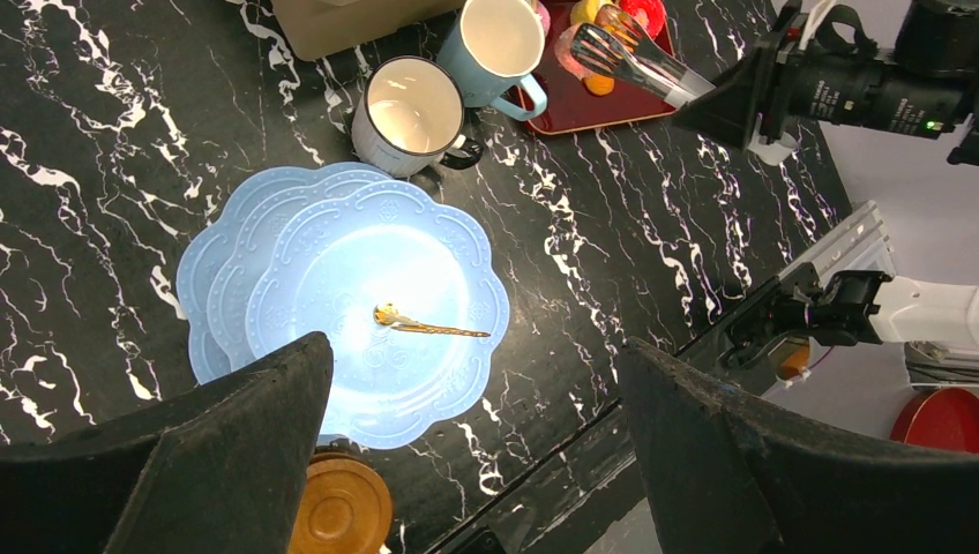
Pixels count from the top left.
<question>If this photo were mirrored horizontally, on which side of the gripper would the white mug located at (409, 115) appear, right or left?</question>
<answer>right</answer>
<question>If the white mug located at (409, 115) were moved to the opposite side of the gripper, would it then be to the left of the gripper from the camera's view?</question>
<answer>no</answer>
